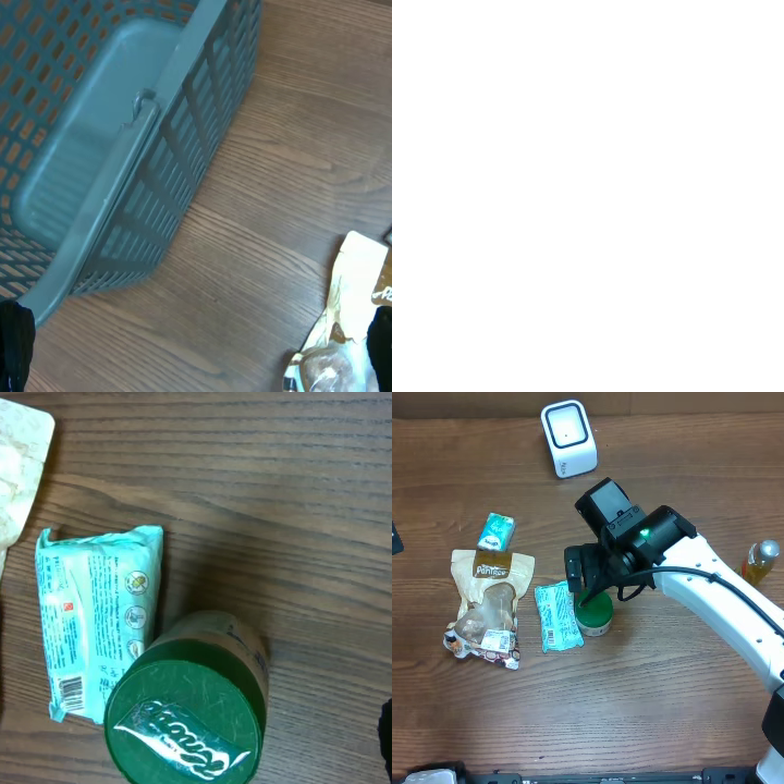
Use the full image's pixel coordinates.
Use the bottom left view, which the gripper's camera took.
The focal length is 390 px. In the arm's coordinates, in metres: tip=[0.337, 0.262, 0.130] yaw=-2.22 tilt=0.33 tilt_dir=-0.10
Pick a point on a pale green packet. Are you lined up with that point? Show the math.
Pale green packet: at (96, 624)
Going straight down, the gripper lands at: (236, 598)
Error right in the image ~ -0.078 m
Error up in the image ~ -0.014 m
Image right, in the arm's axes = (cos(yaw), sin(yaw)) = (cos(-2.22), sin(-2.22)) = (-0.605, -0.797)
Image up, in the arm's axes = (-sin(yaw), cos(yaw)) = (0.797, -0.605)
Move = error right * image right + error up * image up = -0.078 * (-0.605, -0.797) + (-0.014) * (0.797, -0.605) = (0.036, 0.071) m
Goal = tip + move = (0.337, 0.262) + (0.036, 0.071) = (0.373, 0.333) m
Distance to move = sqrt(0.036**2 + 0.071**2) = 0.080 m
Lined up (within 0.02 m)? 0.080 >= 0.02, so no
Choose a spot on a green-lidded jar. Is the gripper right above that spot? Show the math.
Green-lidded jar: at (186, 718)
Going straight down, the gripper lands at: (236, 598)
Error right in the image ~ -0.013 m
Error up in the image ~ -0.030 m
Image right, in the arm's axes = (cos(yaw), sin(yaw)) = (cos(-2.22), sin(-2.22)) = (-0.605, -0.797)
Image up, in the arm's axes = (-sin(yaw), cos(yaw)) = (0.797, -0.605)
Move = error right * image right + error up * image up = -0.013 * (-0.605, -0.797) + (-0.030) * (0.797, -0.605) = (-0.016, 0.029) m
Goal = tip + move = (0.337, 0.262) + (-0.016, 0.029) = (0.321, 0.291) m
Distance to move = sqrt((-0.016)**2 + 0.029**2) = 0.033 m
Lined up (within 0.02 m)? 0.033 >= 0.02, so no
